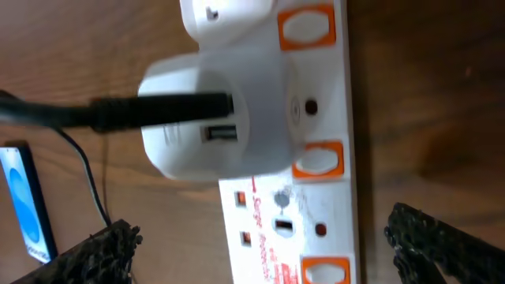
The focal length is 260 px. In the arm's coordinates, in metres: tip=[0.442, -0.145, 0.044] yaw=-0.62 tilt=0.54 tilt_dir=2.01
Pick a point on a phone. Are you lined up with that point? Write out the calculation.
Phone: pixel (18, 165)
Spot straight below the gripper: (278, 206)
Gap right in the image ≈ -0.341 m
Gap up in the image ≈ -0.030 m (measured in the arm's xy plane; from this camera angle, the point appears above the landing spot)
Image right, in the arm's axes = (cos(yaw), sin(yaw)) = (cos(-0.62), sin(-0.62)) = (0.814, -0.581)
Image up, in the arm's axes = (-sin(yaw), cos(yaw)) = (0.581, 0.814)
Move = gap right × image right + gap up × image up = -0.341 × (0.814, -0.581) + (-0.030) × (0.581, 0.814) = (-0.295, 0.174) m
New position = tip + move = (0.442, -0.145) + (-0.295, 0.174) = (0.147, 0.029) m
Length of the move = √((-0.295)² + 0.174²) = 0.342 m
Lined up (within 0.02 m)? 0.342 ≥ 0.02, so no
